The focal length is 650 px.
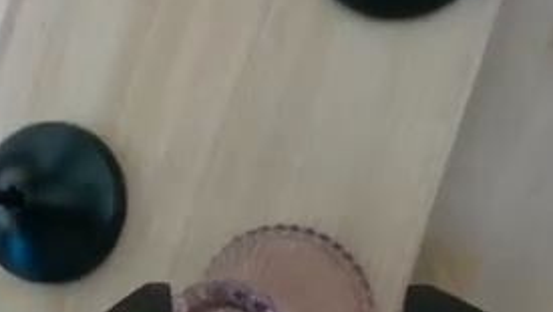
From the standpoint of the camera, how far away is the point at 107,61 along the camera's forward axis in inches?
10.93

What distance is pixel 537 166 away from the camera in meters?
0.287

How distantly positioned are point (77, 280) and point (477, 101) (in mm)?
190

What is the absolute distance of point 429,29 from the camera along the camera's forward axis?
10.03 inches

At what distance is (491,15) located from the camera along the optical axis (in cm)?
25.1

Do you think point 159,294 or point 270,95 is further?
point 270,95

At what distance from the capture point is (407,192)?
0.249 meters

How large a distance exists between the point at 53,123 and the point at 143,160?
1.68 inches

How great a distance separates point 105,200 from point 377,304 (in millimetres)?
116

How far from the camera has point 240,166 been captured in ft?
0.860

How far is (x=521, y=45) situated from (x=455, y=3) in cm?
5.6

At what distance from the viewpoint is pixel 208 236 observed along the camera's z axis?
10.29 inches

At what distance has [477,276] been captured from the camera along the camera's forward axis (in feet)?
0.938

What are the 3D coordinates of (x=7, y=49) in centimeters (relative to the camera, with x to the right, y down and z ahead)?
(-14.4, -5.7, 34.1)

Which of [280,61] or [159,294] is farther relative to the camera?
[280,61]

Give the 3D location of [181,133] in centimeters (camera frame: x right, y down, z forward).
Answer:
(-3.9, -0.9, 26.8)

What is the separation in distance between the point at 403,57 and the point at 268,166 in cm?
6.6

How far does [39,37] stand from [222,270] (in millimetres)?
132

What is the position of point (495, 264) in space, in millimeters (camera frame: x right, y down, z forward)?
(94, 47, 285)

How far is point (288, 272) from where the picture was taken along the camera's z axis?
0.776ft
